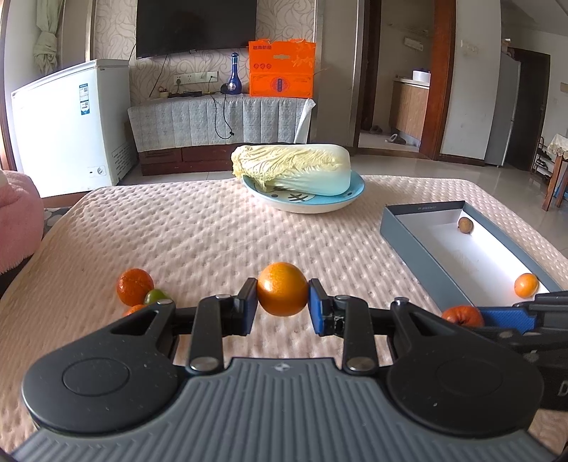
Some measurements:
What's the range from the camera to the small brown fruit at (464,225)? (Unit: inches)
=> 14 in
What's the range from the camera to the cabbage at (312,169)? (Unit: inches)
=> 16 in
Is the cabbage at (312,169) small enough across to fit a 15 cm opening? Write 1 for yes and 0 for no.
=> 1
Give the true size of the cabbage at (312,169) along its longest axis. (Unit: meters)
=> 0.19 m
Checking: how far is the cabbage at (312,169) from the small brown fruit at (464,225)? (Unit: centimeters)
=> 27 cm
